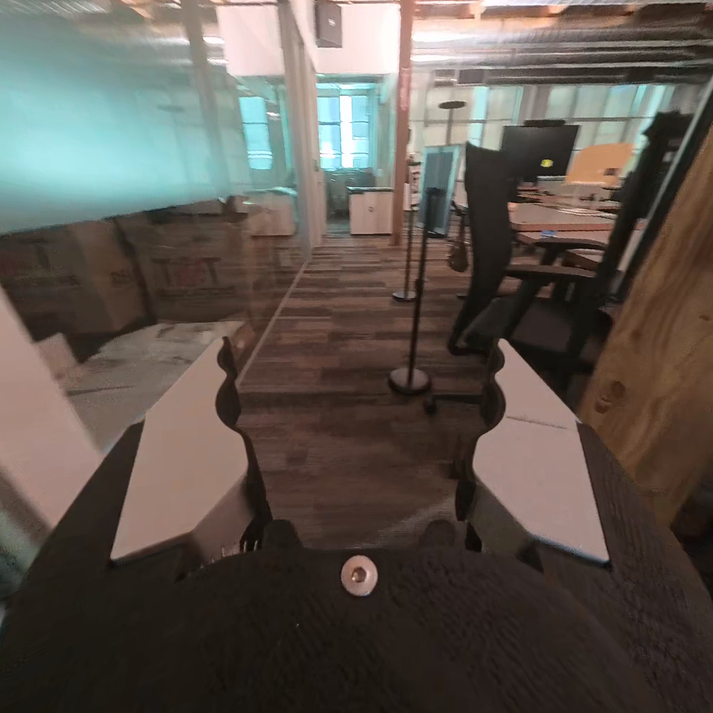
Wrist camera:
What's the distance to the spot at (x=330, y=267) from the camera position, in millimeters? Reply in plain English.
Along the camera's viewing axis, the spot at (x=330, y=267) is 4018 millimeters out.
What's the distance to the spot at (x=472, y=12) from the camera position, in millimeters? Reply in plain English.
Along the camera's viewing axis, the spot at (x=472, y=12) is 4698 millimeters out.
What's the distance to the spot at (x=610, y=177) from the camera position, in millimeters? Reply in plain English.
Along the camera's viewing axis, the spot at (x=610, y=177) is 1873 millimeters out.
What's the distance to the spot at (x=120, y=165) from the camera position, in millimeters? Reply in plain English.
Along the camera's viewing axis, the spot at (x=120, y=165) is 978 millimeters out.
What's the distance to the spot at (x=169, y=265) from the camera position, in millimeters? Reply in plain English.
Along the camera's viewing axis, the spot at (x=169, y=265) is 2120 millimeters out.
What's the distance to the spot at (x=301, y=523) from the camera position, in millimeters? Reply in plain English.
Along the camera's viewing axis, the spot at (x=301, y=523) is 1070 millimeters out.
